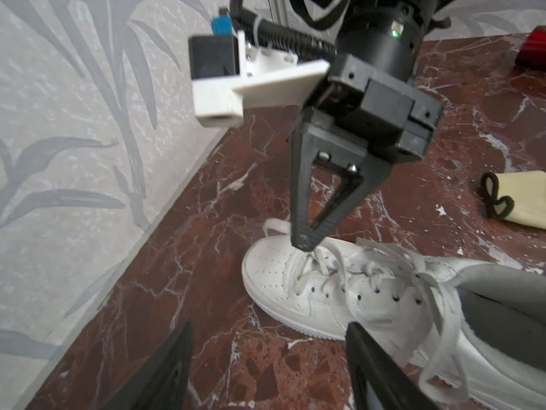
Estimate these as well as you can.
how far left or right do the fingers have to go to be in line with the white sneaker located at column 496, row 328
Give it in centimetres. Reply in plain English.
Approximately 18.0 centimeters right.
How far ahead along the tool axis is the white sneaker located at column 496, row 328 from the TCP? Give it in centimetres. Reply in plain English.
5.7 centimeters more.
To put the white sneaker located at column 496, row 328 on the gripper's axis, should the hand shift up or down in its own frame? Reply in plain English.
Move the gripper down.
